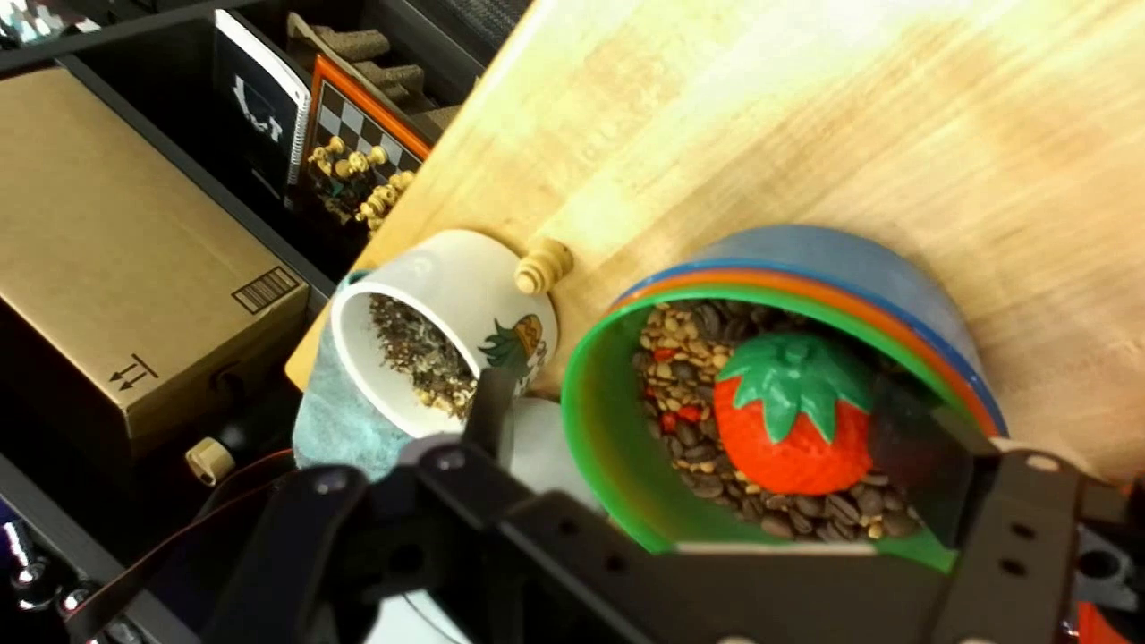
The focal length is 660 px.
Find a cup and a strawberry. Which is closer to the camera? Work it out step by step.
Cup: pixel (484, 299), depth ≈ 24.7 cm
Strawberry: pixel (795, 416), depth ≈ 17.6 cm
Comparison: 17.6 < 24.7
Closer: strawberry
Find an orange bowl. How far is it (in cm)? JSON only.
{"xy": [777, 276], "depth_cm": 16.1}
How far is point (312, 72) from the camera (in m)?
1.09
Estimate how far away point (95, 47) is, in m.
1.01
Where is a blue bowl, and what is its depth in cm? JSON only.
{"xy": [822, 247], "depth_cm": 17.8}
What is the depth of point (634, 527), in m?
0.22
